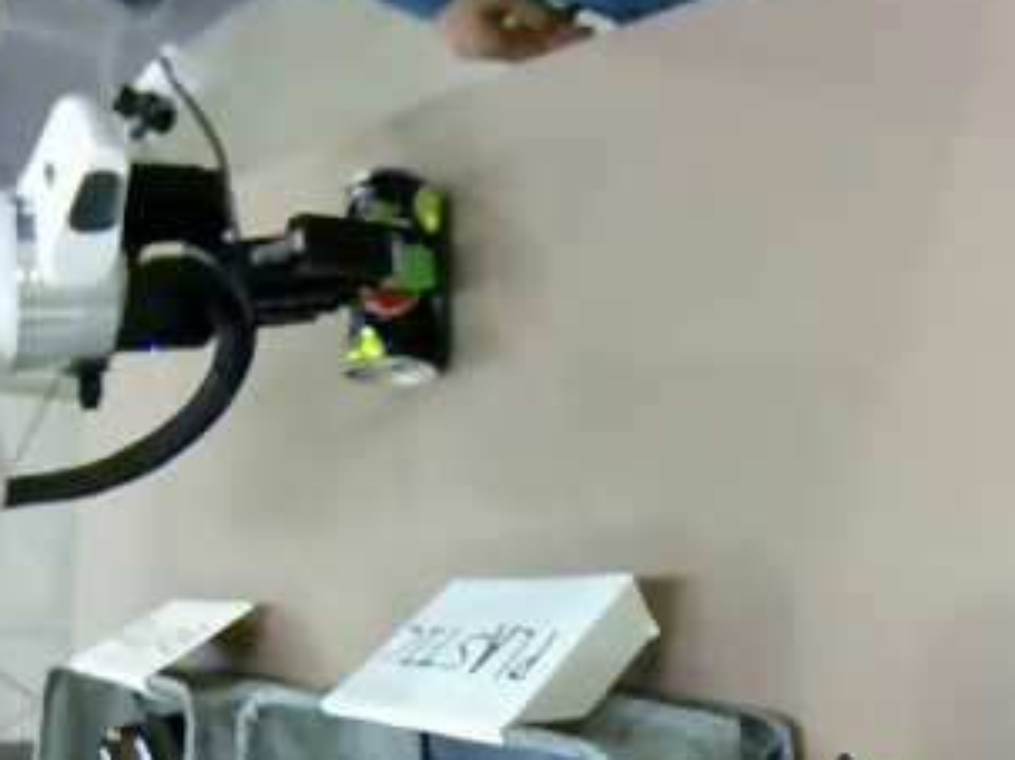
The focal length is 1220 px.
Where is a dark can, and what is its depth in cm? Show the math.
Pixel: (403, 313)
Edges: (398, 172), (398, 383)
Apparent size = 383 - 172 = 211 px
Actual size ≈ 11.7 cm
Depth = focal length × actual size / apparent size = 1220 × 11.7 / 211 = 67.6 cm
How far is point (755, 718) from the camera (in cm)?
48.1
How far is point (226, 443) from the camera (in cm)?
85.7
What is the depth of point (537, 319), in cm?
61.2
